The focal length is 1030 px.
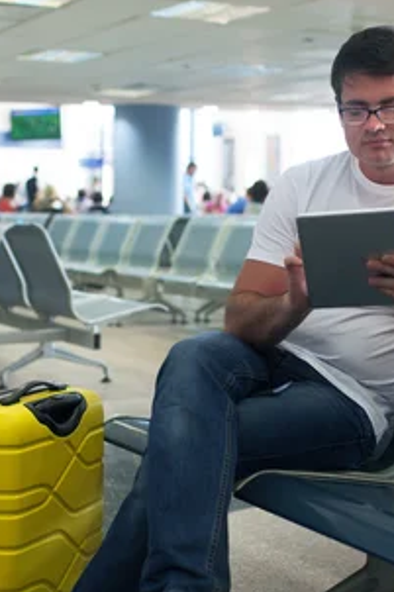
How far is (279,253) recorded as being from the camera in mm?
2138

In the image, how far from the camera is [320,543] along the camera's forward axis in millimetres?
2813

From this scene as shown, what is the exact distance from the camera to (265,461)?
1.95 m

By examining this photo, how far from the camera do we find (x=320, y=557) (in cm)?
269

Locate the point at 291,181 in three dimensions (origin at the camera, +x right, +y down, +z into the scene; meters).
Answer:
(0.20, -0.24, 2.19)

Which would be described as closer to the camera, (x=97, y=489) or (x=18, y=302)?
(x=97, y=489)

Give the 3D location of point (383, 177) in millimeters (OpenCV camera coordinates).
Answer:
(372, -237, 2085)

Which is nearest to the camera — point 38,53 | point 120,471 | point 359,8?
point 120,471

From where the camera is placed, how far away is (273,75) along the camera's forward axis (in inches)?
591

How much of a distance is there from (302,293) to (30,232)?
10.5 ft

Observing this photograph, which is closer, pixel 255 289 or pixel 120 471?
pixel 255 289

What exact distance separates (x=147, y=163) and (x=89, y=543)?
15893 mm

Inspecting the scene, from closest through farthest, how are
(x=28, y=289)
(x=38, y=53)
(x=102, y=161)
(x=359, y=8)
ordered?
(x=28, y=289)
(x=359, y=8)
(x=38, y=53)
(x=102, y=161)

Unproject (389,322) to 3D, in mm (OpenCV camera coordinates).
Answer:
(385, 54, 2076)

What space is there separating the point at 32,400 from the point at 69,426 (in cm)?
9

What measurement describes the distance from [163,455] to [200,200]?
64.5 feet

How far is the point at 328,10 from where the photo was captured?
988cm

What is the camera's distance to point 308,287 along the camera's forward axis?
1.91 m

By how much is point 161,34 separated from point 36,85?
5048 millimetres

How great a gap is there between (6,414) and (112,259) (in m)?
7.14

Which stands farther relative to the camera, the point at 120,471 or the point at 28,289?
the point at 28,289

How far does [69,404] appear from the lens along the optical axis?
2088 mm

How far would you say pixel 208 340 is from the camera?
195 cm
